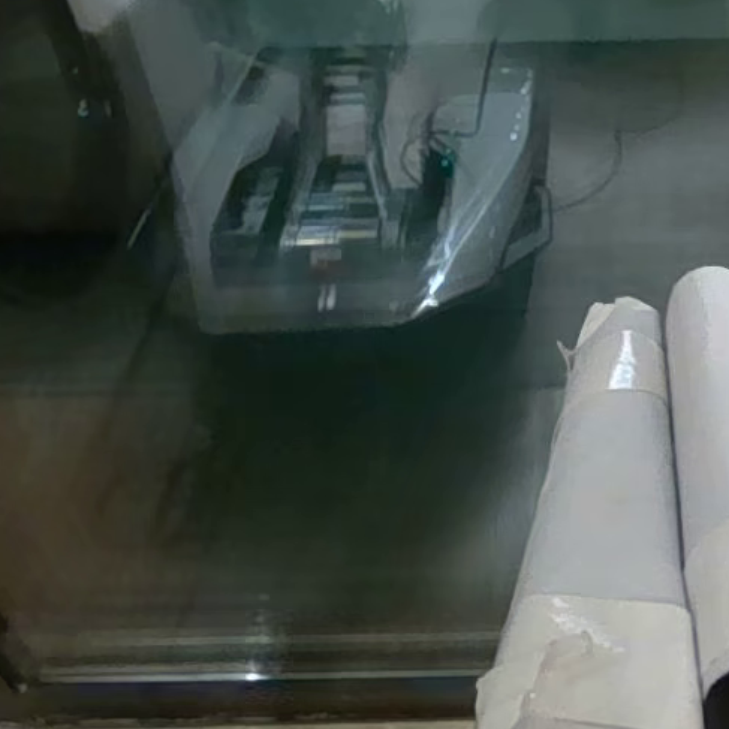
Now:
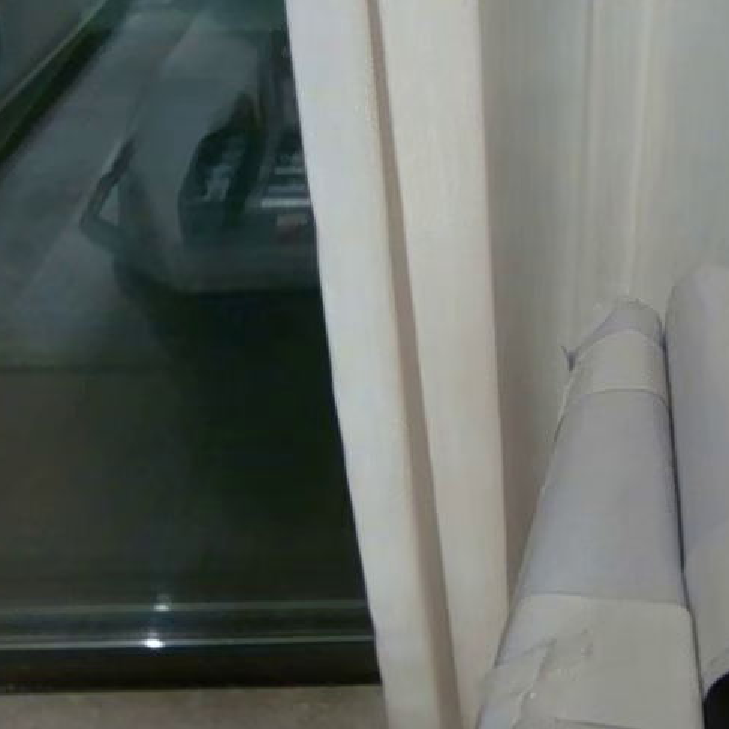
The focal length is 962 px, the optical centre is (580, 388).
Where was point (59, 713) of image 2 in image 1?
out of view
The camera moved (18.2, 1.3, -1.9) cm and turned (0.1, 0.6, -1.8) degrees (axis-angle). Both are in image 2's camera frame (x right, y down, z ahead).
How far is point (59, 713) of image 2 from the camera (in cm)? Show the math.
In image 1: out of view, so can't triangulate
Depth by eye ≈ 100.9 cm
